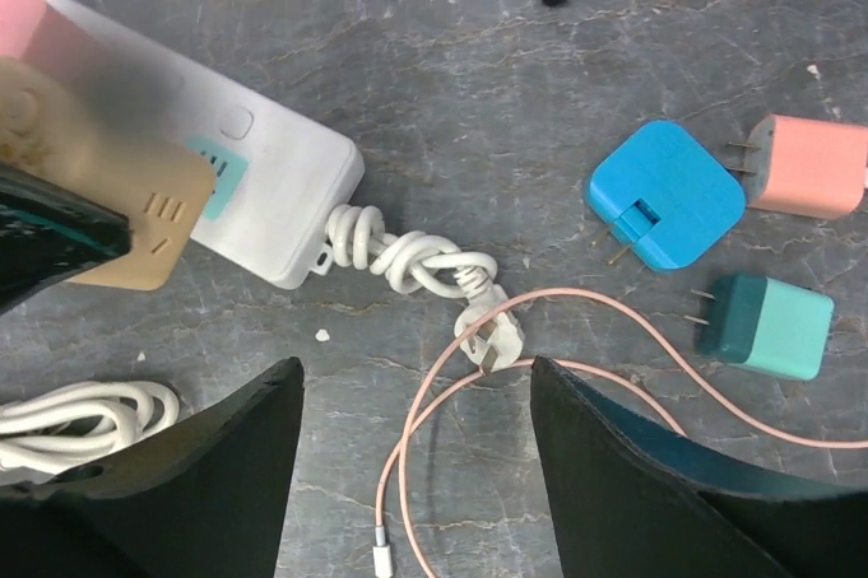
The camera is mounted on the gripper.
To grab the blue plug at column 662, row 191 from the side while staying clear of the tan adapter, approach from its left or right side, camera's view?
Answer: right
Is it false that the white power strip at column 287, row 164 sits right of the photo's centre?
Answer: yes
If a tracker's offset is estimated x minus true x (rightward positive), and it put the estimate on the white power strip when the truth was the blue plug, is the offset positive or negative?
Answer: negative
To tow the tan adapter further from the centre of the photo, which side of it should the rope be tied to, right or left?
Answer: left
Starting at the camera, which would the arm touch after the longer straight move, the white power strip or the tan adapter?
Answer: the white power strip
If both were the same real size, which would look smaller in the photo: the tan adapter or the blue plug?
Answer: the blue plug
